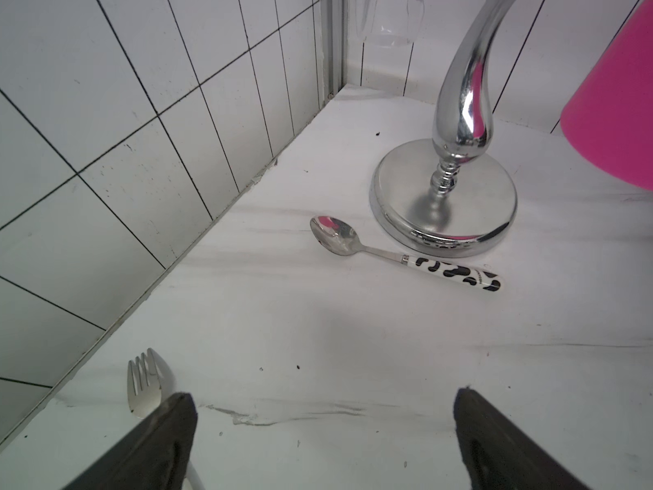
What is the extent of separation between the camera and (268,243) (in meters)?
0.29

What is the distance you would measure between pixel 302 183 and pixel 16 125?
0.817ft

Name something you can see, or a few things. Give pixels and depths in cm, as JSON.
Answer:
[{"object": "cow-pattern handle", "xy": [445, 270], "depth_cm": 25.8}, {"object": "fork", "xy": [142, 386], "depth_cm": 21.3}]

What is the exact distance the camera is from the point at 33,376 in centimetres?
23.2

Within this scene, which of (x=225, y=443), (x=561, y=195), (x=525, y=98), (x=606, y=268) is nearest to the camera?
(x=225, y=443)

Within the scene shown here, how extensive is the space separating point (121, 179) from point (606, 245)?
47.9cm

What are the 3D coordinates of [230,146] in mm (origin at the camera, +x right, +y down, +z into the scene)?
(-129, -124, 364)

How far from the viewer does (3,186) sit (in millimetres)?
187

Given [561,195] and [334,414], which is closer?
[334,414]

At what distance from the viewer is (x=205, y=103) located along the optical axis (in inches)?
12.12

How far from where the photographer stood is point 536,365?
22.3cm

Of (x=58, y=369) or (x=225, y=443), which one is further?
(x=58, y=369)

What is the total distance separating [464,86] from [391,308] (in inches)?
7.14

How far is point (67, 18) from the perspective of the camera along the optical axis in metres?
0.19

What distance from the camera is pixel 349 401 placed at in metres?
0.21

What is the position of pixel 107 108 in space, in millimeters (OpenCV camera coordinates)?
(-190, -111, 228)

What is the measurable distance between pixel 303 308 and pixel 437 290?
0.12 metres

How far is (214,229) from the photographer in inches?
12.12
